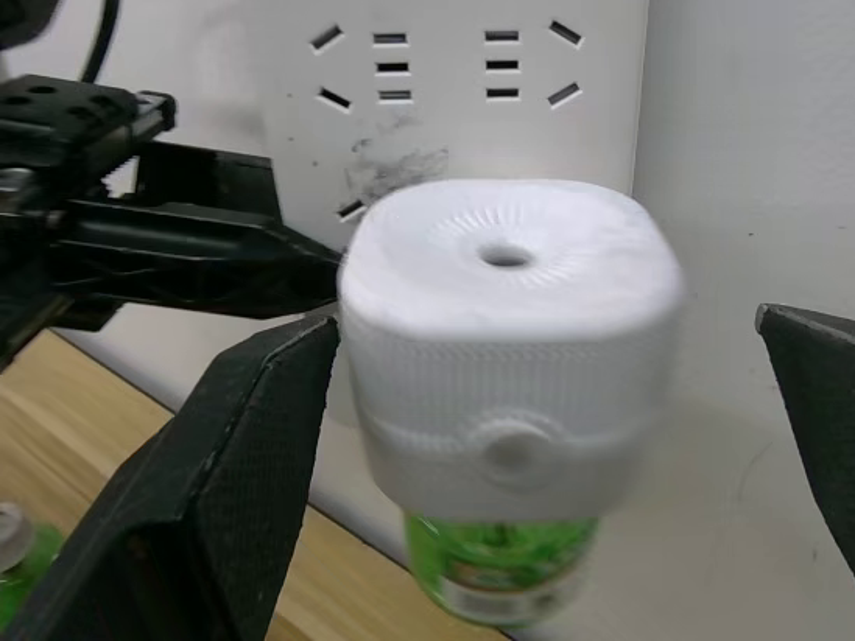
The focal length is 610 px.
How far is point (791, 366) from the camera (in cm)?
9.2
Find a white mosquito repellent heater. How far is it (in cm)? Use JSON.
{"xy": [511, 297], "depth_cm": 8.9}
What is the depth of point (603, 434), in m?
0.092
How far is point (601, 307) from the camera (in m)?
0.086
